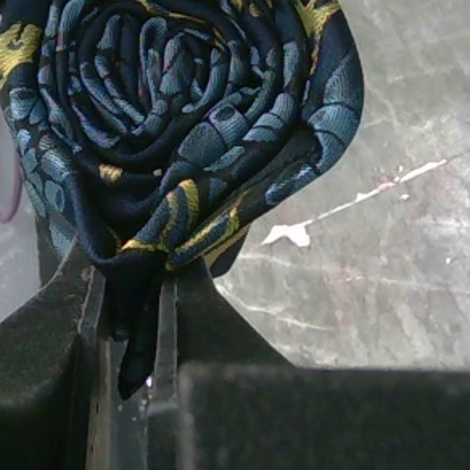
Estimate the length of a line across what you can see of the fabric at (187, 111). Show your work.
True size ≈ 6.3 cm
Edges: (26, 187), (350, 35)
Size in the image = √((350 - 26)² + (187 - 35)²) = 358 px
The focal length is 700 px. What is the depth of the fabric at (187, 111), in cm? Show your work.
Distance = focal length · true size / size in the image = 700 · 6.3 / 358 = 12.3 cm
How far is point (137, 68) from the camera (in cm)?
13.5
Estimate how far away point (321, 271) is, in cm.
35.9
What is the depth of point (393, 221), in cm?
33.2
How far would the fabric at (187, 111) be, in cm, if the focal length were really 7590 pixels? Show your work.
Distance = focal length · true size / size in the image = 7590 · 6.3 / 358 = 133.6 cm
